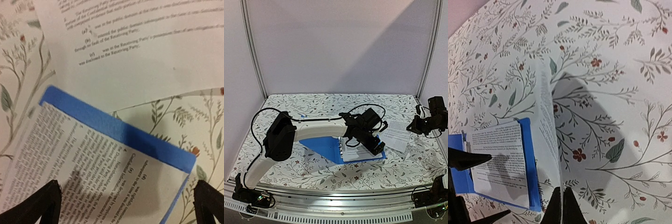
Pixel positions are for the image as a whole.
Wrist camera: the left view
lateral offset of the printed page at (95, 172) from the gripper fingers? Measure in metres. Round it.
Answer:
left 0.03
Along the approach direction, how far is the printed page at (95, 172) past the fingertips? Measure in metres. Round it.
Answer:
0.03
